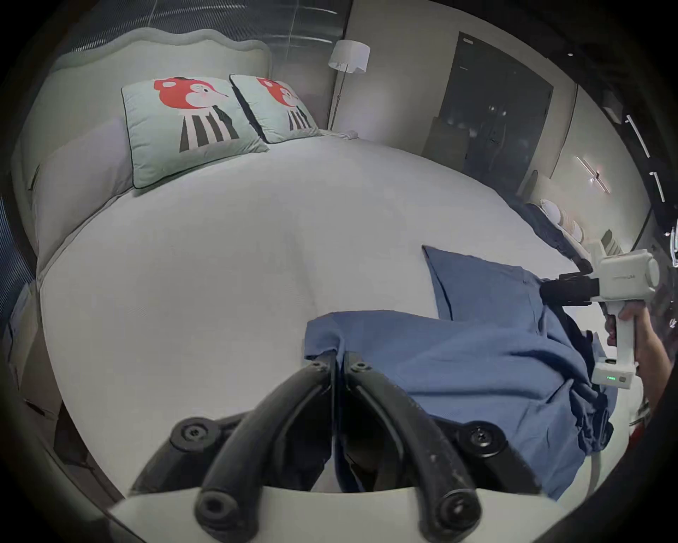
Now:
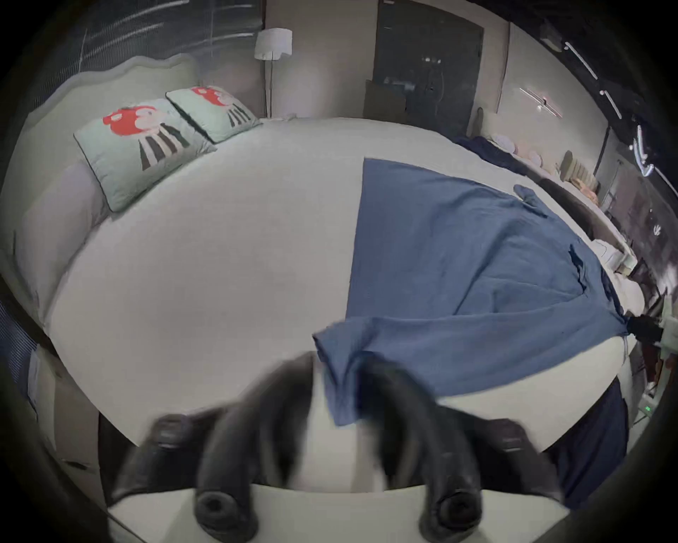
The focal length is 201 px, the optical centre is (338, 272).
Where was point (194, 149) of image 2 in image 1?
[242, 143]
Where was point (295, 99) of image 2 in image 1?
[358, 118]
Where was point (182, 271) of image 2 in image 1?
[178, 322]
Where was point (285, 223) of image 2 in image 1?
[326, 297]
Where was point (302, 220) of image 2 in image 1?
[350, 299]
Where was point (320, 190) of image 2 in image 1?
[379, 252]
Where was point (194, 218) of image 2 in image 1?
[213, 240]
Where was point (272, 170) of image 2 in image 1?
[323, 200]
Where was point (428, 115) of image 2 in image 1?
[484, 166]
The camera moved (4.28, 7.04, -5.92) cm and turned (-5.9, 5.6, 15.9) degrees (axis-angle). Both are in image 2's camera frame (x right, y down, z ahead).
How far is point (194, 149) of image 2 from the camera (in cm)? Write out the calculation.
Match in image 1: (242, 143)
Lens distortion: too large to triangulate
Depth by eye: about 43.8 cm
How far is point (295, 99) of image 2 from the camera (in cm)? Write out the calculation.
Match in image 1: (358, 118)
Lens distortion: too large to triangulate
Depth by eye: about 191.3 cm
